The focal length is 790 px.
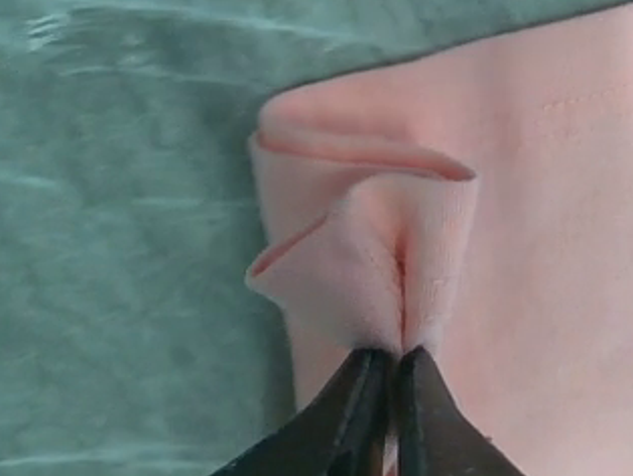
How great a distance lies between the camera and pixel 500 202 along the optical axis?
17.1 centimetres

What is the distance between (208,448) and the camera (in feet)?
0.631

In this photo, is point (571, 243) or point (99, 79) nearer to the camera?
point (99, 79)

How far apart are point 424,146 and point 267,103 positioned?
0.108 ft

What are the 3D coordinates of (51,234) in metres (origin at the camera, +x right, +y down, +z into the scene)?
(-0.051, 0.000, 0.163)

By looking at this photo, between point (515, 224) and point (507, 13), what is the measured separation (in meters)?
0.046

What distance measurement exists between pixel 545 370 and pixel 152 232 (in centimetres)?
10.1

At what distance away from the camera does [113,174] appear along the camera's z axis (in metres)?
0.160

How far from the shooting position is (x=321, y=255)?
142mm

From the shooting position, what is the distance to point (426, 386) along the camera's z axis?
0.383 feet

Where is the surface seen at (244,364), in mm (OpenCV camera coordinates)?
(-16, 29, 184)

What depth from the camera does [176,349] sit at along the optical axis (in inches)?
7.05

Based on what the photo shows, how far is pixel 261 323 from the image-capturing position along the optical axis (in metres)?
0.180

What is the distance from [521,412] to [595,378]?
22mm

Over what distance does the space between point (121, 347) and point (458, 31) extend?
3.84 inches

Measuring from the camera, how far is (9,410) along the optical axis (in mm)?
180

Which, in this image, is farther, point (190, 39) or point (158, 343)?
point (158, 343)

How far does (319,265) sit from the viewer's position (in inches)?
5.62

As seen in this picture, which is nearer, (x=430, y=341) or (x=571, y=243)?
(x=430, y=341)

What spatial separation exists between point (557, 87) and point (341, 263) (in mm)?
63

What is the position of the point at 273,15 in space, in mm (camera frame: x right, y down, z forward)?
(-8, -41, 151)
